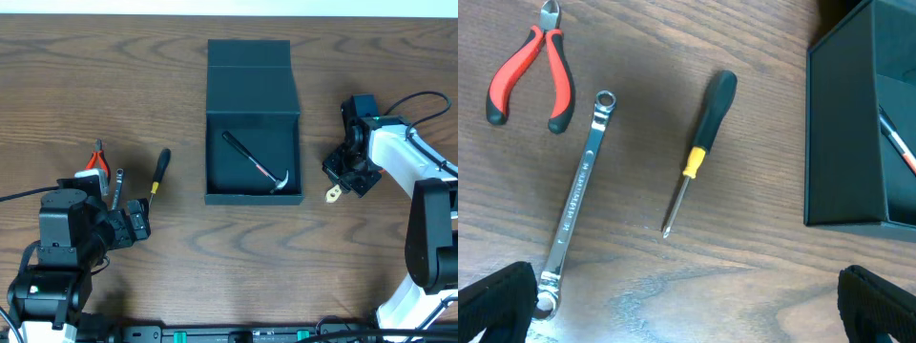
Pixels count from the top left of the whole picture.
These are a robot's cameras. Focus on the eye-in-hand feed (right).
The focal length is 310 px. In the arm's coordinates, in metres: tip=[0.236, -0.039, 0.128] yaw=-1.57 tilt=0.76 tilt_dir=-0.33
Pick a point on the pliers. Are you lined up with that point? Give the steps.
Pliers: pixel (560, 86)
Spot straight below the gripper: (629, 264)
Offset right in the image ≈ -0.059 m
Offset up in the image ≈ 0.127 m
Image right, in the arm's axes = (cos(yaw), sin(yaw)) = (cos(-1.57), sin(-1.57)) = (0.001, -1.000)
Image up, in the arm's axes = (-sin(yaw), cos(yaw)) = (1.000, 0.001)
Move = offset right × image right + offset up × image up = -0.059 × (0.001, -1.000) + 0.127 × (1.000, 0.001) = (0.127, 0.059) m
Goal = tip + move = (0.236, -0.039) + (0.127, 0.059) = (0.363, 0.020) m
Distance to move = √(0.127² + 0.059²) = 0.140 m
Lined up (within 0.02 m)? 0.140 ≥ 0.02, so no
